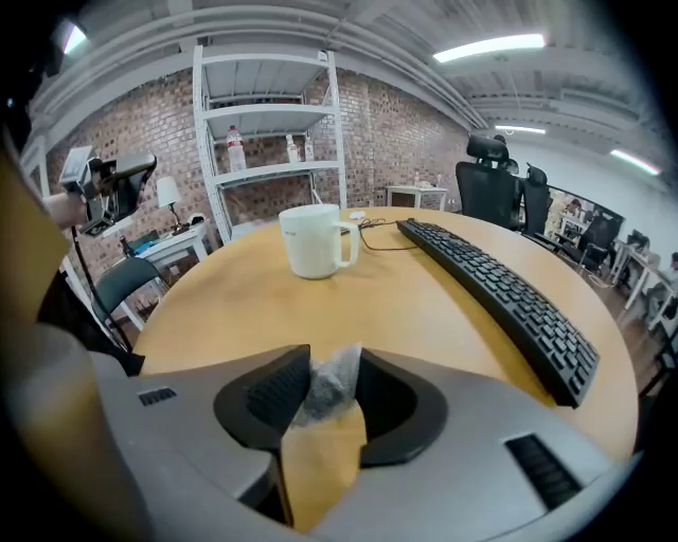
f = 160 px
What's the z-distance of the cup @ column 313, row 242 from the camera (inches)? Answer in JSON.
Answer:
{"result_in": 8.2}
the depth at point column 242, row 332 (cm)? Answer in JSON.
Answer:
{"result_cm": 15.7}
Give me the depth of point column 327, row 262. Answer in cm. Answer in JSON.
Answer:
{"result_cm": 22.7}
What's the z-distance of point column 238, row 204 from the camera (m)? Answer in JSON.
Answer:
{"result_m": 1.314}
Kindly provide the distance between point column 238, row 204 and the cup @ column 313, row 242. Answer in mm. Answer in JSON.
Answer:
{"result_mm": 1557}
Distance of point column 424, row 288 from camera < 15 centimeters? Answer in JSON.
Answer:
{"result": false}
